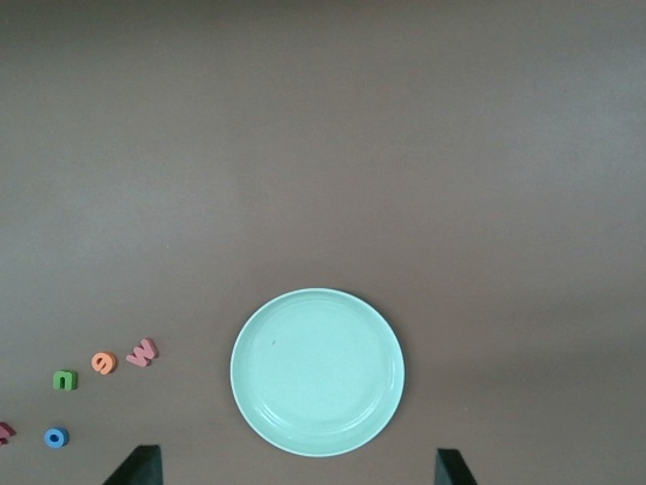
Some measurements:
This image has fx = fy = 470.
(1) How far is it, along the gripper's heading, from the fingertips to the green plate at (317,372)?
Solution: approximately 14.9 in
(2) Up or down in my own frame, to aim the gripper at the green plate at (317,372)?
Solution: down
